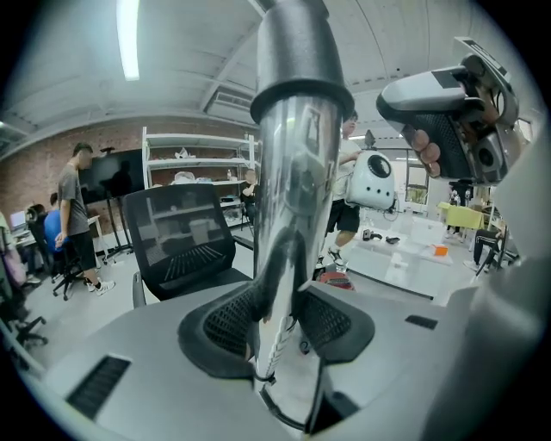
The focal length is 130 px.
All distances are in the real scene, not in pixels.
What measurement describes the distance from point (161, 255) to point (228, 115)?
11.003 feet

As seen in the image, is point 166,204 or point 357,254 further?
point 357,254

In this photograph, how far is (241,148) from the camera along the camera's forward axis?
3107 mm

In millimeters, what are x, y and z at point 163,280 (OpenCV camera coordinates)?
(-499, 280, 449)

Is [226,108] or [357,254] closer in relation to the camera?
[357,254]

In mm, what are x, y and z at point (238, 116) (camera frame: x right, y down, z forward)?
(-872, -2455, 2627)

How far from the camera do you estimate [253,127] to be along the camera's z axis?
3223 mm

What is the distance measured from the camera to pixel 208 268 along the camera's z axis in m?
0.66

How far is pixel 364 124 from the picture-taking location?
319.5 cm

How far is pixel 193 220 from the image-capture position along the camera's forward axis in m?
0.62

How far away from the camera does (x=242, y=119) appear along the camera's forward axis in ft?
9.14

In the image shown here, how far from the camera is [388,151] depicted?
161.98 inches

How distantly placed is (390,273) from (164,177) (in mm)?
3845

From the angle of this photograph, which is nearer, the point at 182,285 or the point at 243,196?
the point at 182,285

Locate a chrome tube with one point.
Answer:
(293, 172)

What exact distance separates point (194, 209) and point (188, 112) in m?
2.96

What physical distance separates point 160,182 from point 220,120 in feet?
6.50

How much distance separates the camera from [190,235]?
23.63 inches
